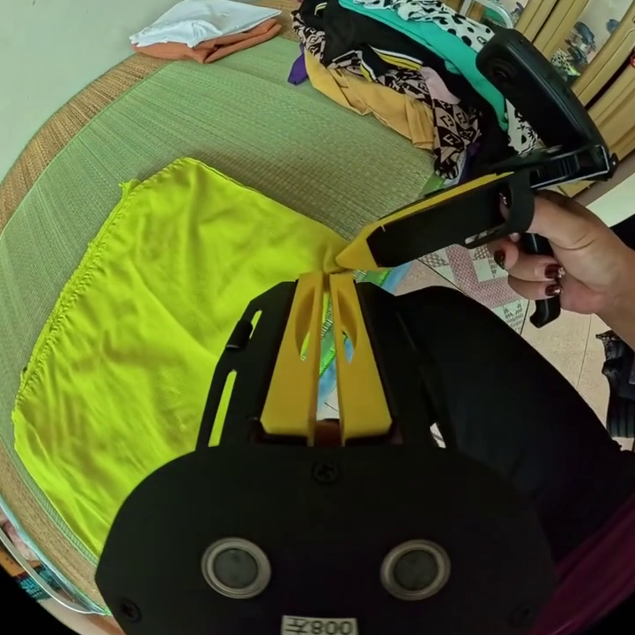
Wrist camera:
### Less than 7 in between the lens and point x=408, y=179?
no

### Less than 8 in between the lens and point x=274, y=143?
no

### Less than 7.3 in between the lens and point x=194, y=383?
no

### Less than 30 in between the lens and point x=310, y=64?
yes

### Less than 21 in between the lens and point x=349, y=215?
yes

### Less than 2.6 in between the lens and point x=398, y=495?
yes

